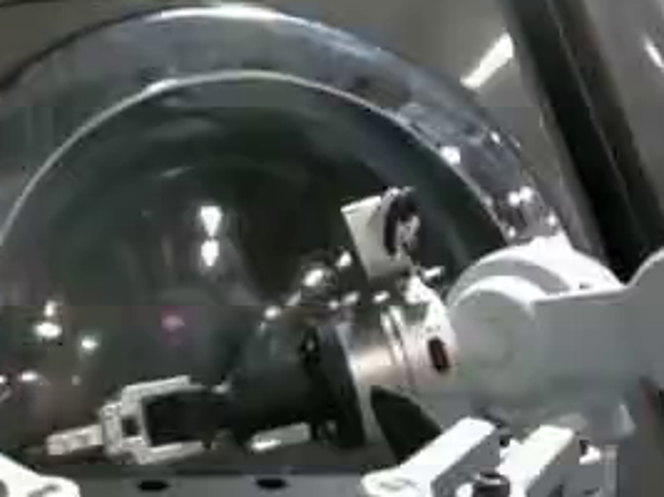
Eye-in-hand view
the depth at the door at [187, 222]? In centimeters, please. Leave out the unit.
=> 58.3
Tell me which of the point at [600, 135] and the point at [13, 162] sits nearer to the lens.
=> point at [13, 162]
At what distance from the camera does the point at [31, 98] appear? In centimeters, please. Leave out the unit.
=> 51.0
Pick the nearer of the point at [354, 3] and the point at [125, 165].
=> point at [125, 165]
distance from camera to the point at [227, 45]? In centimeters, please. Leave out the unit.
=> 56.7
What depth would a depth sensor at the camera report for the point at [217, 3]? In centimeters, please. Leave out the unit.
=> 57.9
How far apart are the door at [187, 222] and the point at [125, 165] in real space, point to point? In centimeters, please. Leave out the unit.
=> 6.3
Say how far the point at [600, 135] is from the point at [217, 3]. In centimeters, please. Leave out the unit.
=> 39.9
